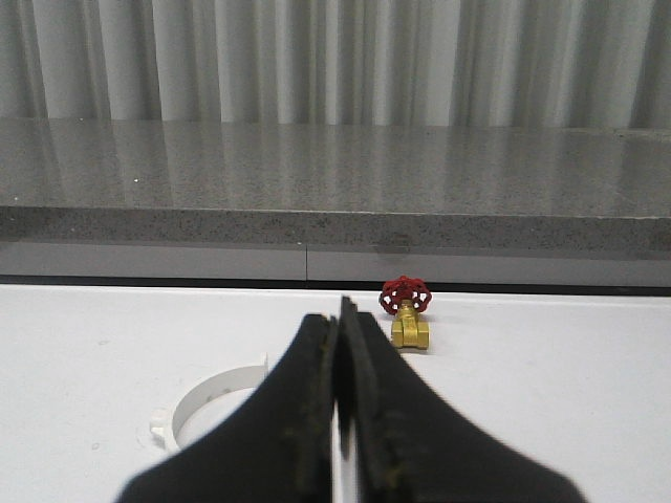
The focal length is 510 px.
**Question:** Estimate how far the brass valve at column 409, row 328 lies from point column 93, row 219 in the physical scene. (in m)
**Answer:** 0.364 m.

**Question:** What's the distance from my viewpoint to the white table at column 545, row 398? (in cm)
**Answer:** 41.8 cm.

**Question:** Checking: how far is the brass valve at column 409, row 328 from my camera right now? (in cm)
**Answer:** 47.6 cm.

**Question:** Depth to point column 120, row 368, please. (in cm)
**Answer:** 45.4 cm.

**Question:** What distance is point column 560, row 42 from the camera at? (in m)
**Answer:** 1.040 m.

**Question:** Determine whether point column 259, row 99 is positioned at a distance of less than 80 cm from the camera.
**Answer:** No.

